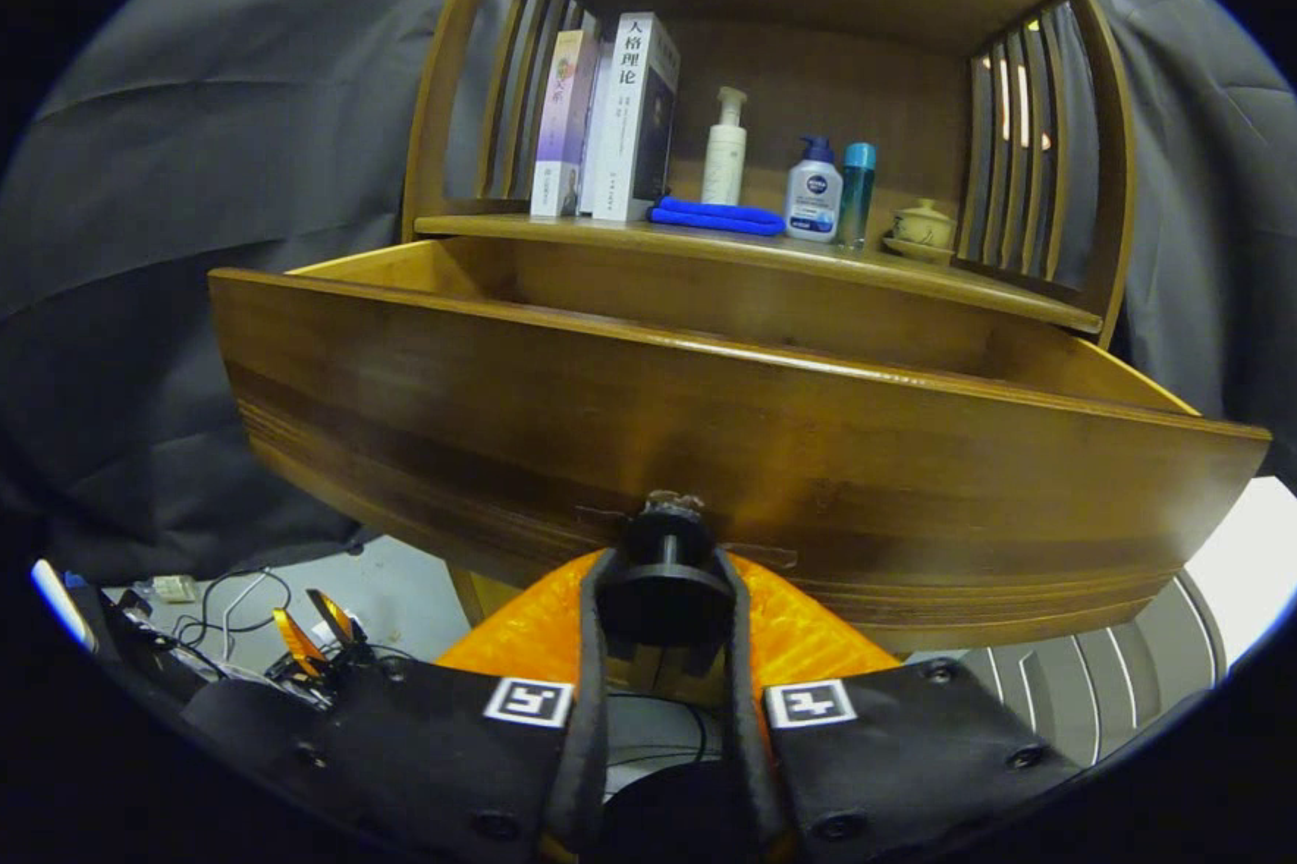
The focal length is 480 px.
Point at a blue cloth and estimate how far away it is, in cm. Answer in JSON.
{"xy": [700, 214], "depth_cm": 45.7}
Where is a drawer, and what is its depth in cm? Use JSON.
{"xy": [492, 383], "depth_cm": 13.9}
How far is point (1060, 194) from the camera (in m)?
0.298
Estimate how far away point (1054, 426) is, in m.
0.113
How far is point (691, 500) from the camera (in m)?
0.141
